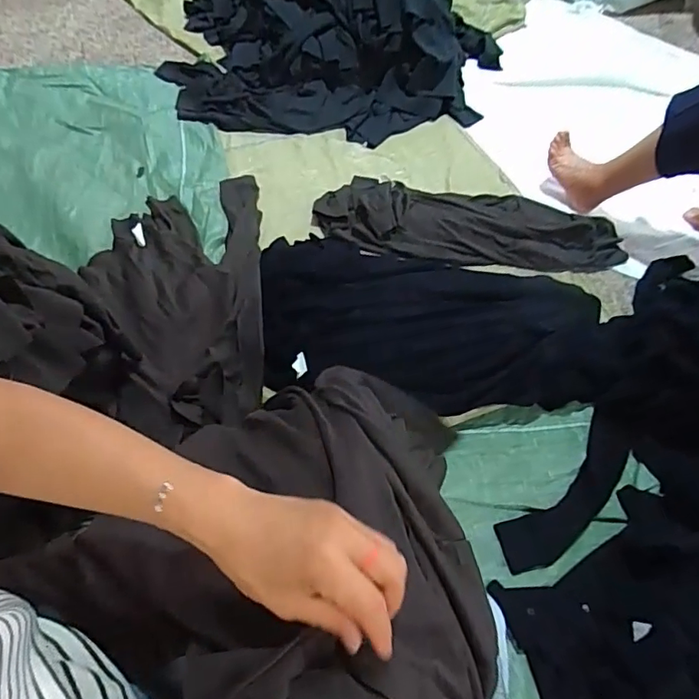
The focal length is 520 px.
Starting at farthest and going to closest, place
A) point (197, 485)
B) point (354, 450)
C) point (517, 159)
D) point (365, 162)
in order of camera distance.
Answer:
1. point (517, 159)
2. point (365, 162)
3. point (354, 450)
4. point (197, 485)

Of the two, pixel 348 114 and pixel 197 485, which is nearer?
pixel 197 485

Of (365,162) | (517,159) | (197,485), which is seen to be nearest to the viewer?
(197,485)

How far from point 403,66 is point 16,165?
1018 millimetres

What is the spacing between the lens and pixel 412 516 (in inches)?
16.76

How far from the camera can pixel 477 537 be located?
0.858 meters

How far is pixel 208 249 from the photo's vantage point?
113.9cm

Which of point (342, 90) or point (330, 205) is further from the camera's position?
point (342, 90)

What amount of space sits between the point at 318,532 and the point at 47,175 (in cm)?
123.1

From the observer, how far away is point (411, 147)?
1.384 meters

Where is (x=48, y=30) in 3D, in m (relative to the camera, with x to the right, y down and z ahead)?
(-0.906, -0.962, 1.575)

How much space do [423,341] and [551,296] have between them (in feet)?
0.982

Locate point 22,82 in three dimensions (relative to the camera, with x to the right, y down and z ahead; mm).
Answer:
(-867, -709, 1387)

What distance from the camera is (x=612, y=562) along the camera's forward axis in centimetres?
82.3

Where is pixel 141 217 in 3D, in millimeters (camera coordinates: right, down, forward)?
(-467, -297, 1174)

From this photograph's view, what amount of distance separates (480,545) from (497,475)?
0.438 ft

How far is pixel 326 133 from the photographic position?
1399 millimetres

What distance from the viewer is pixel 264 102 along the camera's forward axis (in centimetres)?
141.0

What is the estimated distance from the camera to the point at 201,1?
1681 mm

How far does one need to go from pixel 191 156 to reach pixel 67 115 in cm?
33.7

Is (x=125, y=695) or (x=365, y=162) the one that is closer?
(x=125, y=695)

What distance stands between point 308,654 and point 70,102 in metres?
1.566

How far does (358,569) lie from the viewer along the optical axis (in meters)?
0.323
